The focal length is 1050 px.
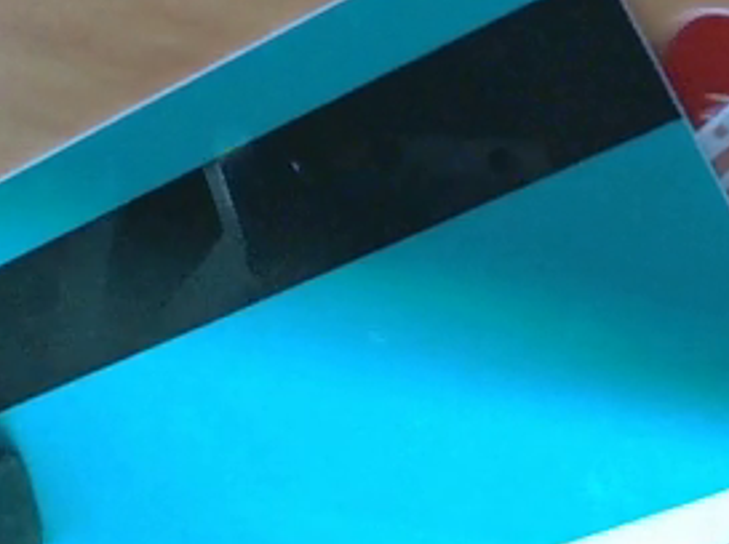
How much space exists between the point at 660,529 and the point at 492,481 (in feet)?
0.05

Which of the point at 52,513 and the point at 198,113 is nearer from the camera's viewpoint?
the point at 198,113

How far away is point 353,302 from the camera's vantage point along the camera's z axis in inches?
3.13

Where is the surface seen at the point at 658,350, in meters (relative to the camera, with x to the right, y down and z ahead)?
(0.023, 0.006, 0.079)

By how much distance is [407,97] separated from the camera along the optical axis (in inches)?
2.67

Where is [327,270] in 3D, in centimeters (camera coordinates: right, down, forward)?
(-0.3, 0.0, 7.8)

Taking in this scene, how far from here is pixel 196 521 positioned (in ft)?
0.32

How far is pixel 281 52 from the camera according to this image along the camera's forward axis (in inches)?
2.63

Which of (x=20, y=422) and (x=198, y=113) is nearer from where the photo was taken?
(x=198, y=113)

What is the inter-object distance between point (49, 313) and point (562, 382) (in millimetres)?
40

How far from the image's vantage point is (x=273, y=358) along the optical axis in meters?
0.08

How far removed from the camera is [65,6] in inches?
2.64

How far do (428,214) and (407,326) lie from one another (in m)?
0.01

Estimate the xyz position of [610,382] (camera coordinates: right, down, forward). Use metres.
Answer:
(0.019, 0.009, 0.082)

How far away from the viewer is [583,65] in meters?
0.06

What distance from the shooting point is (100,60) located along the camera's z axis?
69mm

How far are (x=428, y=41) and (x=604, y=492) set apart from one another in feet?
0.15

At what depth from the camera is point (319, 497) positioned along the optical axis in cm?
9.5

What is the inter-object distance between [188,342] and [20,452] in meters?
0.02

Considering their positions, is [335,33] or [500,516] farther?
[500,516]
